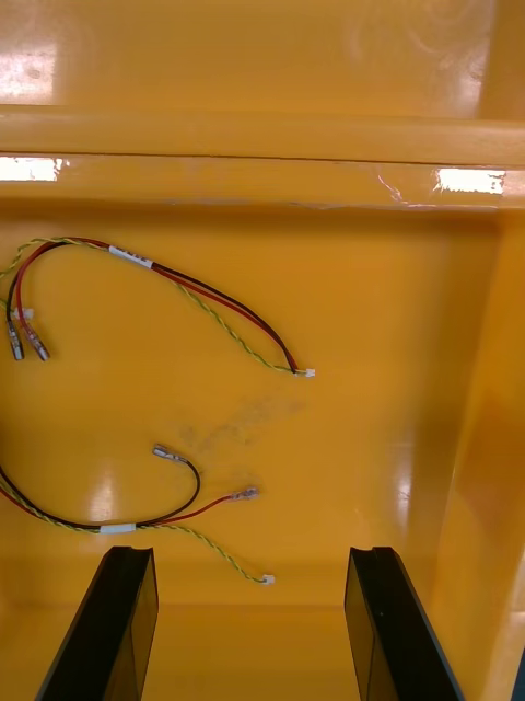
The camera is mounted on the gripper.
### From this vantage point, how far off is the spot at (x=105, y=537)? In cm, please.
around 28 cm

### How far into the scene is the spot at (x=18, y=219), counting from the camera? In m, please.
around 0.22 m

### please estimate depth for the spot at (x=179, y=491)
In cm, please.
around 27 cm

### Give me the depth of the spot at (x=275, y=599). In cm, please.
around 30 cm

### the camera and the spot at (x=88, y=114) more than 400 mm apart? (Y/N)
N

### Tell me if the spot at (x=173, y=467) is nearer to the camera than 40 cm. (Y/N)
Y

